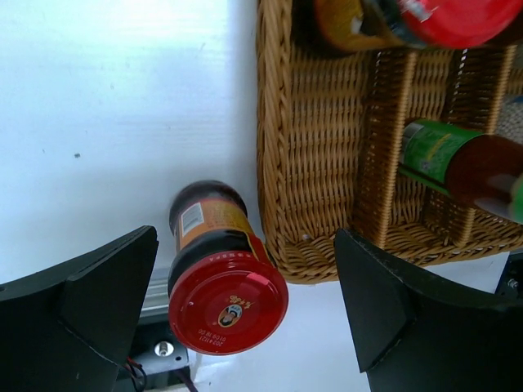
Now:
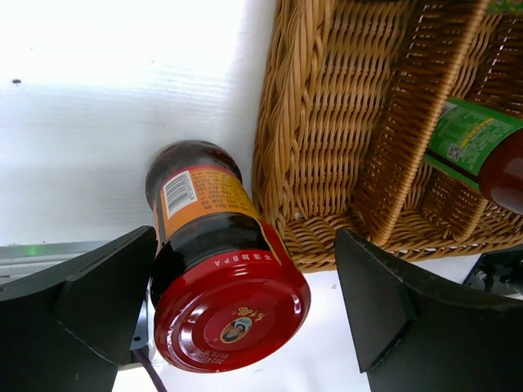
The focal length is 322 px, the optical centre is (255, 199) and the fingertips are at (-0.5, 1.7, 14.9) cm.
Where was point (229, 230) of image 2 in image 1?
[224, 239]
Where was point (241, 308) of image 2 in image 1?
[232, 296]
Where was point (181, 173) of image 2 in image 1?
[195, 204]
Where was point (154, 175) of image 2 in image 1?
[175, 208]
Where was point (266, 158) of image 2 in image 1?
[263, 191]
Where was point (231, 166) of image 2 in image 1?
[236, 198]
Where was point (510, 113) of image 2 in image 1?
[476, 126]
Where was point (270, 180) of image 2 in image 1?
[265, 207]
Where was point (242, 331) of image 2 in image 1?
[235, 317]
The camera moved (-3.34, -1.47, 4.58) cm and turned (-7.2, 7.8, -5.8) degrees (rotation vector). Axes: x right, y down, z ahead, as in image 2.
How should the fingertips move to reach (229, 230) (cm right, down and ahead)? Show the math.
In image 1: (224, 239)
Lens distortion: small
Without the rotation = (224, 239) rotated by (7.2, -7.8, 5.8) degrees = (177, 193)
Parallax in x = 177 − 229 = -52 px
Pixels from centre = 177 − 255 = -78 px
Depth = (focal length × move right − pixels from centre × move ahead) ÷ parallax = (322 × (-3.34) − (-78) × 4.58) ÷ (-52) = (-1075.48 − (-357.24)) ÷ (-52) = -718.24 ÷ (-52) = 13.8 cm
Right of the camera = (x − centre x) × depth ÷ focal length = (229 − 255) × 13.8 ÷ 322 = -1.1 cm
Down from the camera = (y − centre y) × depth ÷ focal length = (230 − 199) × 13.8 ÷ 322 = 1.3 cm
From the fingertips = (right, down, depth) − fingertips = (-1.1, 1.3, 13.8) − (-0.5, 1.7, 14.9) = (-0.6, -0.4, -1.1) cm
Would closing now pinch that exact spot? maybe
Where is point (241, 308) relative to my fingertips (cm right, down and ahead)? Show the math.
In image 1: (232, 296)
Lens distortion: small
Without the rotation = (232, 296) rotated by (7.2, -7.8, 5.8) degrees = (181, 250)
Parallax in x = 181 − 241 = -60 px
Pixels from centre = 181 − 255 = -74 px
Depth = (focal length × move right − pixels from centre × move ahead) ÷ parallax = (322 × (-3.34) − (-74) × 4.58) ÷ (-60) = (-1075.48 − (-338.92)) ÷ (-60) = -736.56 ÷ (-60) = 12.3 cm
Right of the camera = (x − centre x) × depth ÷ focal length = (241 − 255) × 12.3 ÷ 322 = -0.5 cm
Down from the camera = (y − centre y) × depth ÷ focal length = (308 − 199) × 12.3 ÷ 322 = 4.2 cm
From the fingertips = (right, down, depth) − fingertips = (-0.5, 4.2, 12.3) − (-0.5, 1.7, 14.9) = (0.0, 2.5, -2.6) cm
Would closing now pinch that exact spot? maybe
